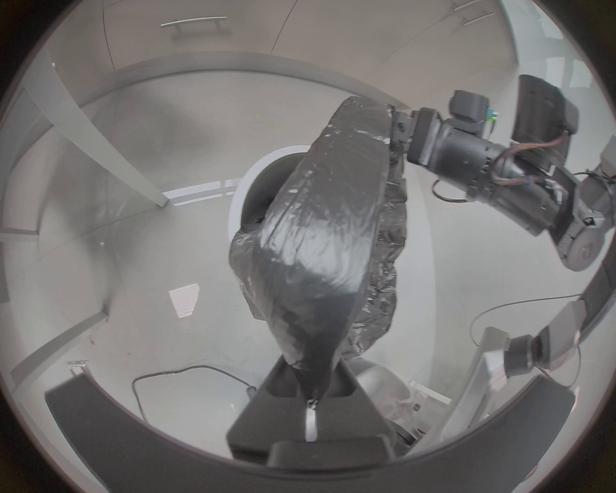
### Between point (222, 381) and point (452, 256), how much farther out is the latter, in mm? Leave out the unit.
373

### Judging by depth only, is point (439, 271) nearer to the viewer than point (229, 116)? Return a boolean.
False

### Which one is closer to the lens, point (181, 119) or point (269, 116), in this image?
point (181, 119)

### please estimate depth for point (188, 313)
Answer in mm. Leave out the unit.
326

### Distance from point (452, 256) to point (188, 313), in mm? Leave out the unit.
1138

